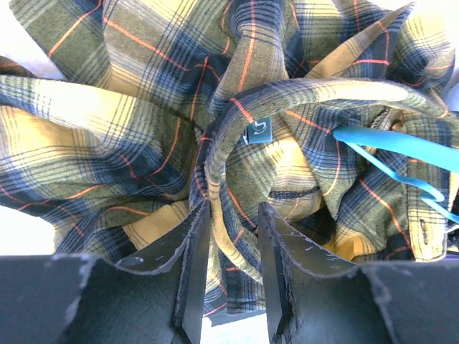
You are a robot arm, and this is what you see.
1. need to line the fingers up with the shirt at x=107, y=143, which way, left or right?
left
2. How far in the gripper's pointing direction does the shirt at x=107, y=143 lie beyond the fingertips?
5.5 centimetres
